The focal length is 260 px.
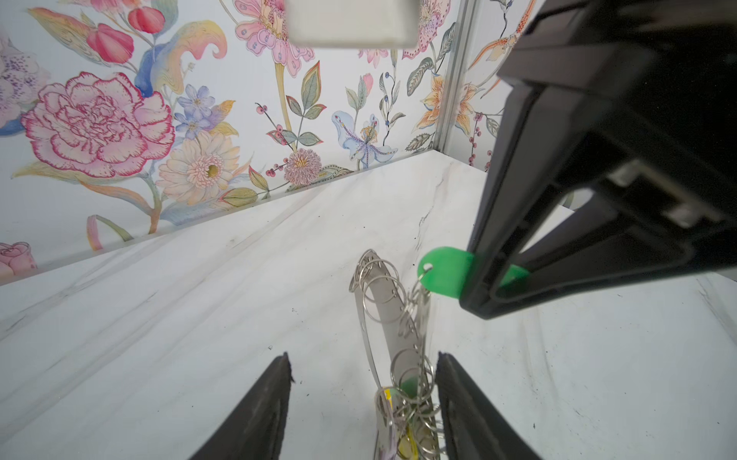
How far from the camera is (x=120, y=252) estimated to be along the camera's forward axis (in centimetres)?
39.3

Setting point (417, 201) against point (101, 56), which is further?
point (417, 201)

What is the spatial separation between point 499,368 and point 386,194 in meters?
0.363

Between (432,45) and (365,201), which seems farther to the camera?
(432,45)

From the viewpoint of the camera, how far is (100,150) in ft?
1.213

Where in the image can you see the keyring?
[387,303]

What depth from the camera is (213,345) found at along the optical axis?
28.8cm

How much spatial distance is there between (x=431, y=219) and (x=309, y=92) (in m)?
0.337

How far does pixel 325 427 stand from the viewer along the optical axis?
0.234m

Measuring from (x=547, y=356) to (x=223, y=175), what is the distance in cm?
56.0

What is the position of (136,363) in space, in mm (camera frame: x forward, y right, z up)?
(269, -238, -138)

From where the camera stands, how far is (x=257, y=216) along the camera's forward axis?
482 mm

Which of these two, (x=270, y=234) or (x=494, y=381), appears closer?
(x=494, y=381)

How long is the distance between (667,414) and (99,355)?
582 millimetres

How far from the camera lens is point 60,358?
0.887 feet

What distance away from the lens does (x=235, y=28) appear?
0.400 metres

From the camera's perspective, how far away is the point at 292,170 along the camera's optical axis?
56.9 centimetres

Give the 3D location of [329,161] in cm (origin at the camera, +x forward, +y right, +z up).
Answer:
(62.0, -8.3, 13.7)
